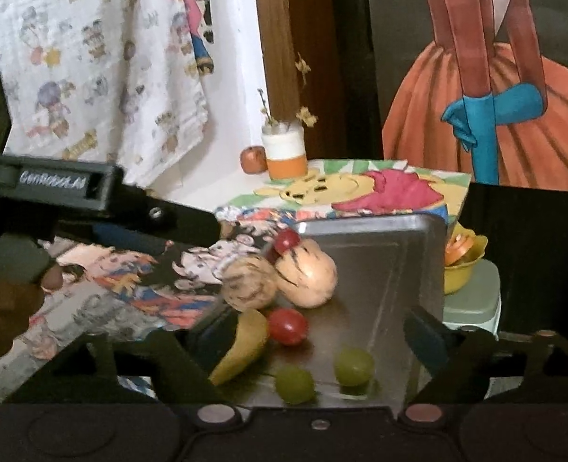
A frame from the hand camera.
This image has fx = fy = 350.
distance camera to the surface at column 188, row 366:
7.5 cm.
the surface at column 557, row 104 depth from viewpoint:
57.7 cm.
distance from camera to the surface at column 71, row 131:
44.6 cm.
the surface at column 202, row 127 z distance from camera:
66.6 cm.
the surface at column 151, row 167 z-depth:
58.3 cm.
